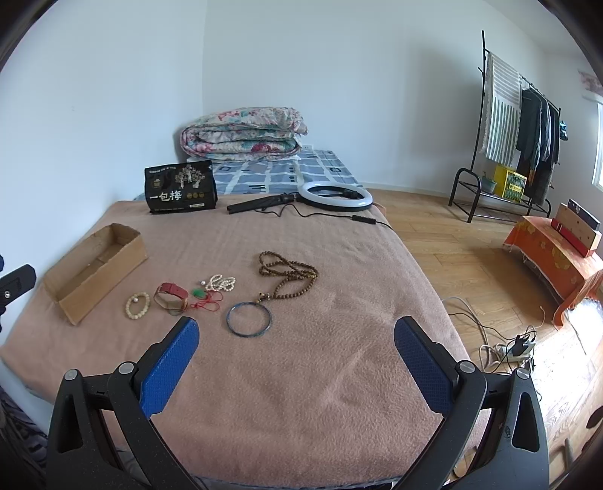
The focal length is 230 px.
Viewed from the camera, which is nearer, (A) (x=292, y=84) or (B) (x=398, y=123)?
(A) (x=292, y=84)

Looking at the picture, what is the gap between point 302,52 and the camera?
1224 millimetres

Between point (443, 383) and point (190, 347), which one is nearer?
point (443, 383)

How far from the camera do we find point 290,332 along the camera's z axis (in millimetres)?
328

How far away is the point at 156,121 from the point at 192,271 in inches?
39.03

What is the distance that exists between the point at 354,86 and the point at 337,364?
5.899ft

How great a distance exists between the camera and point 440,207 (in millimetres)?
1620

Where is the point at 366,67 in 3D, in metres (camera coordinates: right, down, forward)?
(0.527, -1.376, 1.282)

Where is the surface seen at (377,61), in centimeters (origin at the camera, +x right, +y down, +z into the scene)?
(61.6, -144.0, 124.4)

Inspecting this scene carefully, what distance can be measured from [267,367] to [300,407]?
0.071m

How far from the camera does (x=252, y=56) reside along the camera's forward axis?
1.224m

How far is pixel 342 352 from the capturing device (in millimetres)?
299

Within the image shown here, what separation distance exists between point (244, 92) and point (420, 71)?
4.660ft

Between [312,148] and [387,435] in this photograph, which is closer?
[387,435]

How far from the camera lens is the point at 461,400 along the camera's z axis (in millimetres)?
47

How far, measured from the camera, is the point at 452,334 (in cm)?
31.6

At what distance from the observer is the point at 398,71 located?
4.186ft
